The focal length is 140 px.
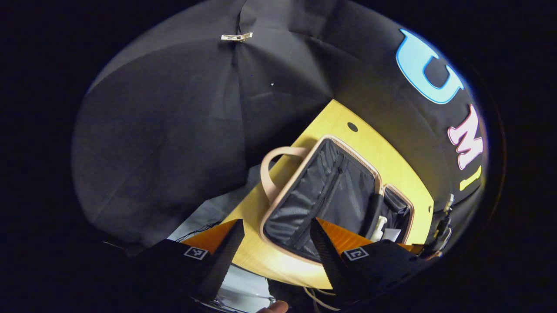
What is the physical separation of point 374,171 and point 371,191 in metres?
0.068

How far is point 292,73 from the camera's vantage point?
1.514 ft

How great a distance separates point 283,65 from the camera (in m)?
0.418

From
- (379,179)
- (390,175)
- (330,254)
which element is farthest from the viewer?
(390,175)

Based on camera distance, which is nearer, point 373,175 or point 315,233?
point 315,233

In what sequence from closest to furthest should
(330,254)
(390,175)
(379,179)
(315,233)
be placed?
(330,254), (315,233), (379,179), (390,175)

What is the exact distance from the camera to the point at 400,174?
49.1cm

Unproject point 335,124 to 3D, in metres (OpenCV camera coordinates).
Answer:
(0.213, -0.159, 0.517)

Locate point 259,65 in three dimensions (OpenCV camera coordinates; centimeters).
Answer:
(-8.1, -38.4, 39.4)

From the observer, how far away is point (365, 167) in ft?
1.175

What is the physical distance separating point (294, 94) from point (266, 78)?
15.6 centimetres

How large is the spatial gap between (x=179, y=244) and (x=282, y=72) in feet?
1.966

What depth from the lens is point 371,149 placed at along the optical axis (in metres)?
0.506

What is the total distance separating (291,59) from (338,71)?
7.71 inches

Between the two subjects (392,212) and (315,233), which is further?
(392,212)

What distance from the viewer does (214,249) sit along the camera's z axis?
0.072 meters

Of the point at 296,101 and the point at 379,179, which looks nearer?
the point at 379,179

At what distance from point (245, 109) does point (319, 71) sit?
0.362 meters

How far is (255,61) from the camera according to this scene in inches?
14.82

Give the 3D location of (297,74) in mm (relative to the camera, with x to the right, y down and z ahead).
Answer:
(63, -387, 468)

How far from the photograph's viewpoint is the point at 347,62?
0.359 metres

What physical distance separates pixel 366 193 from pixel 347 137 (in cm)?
27.0

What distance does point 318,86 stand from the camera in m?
0.532
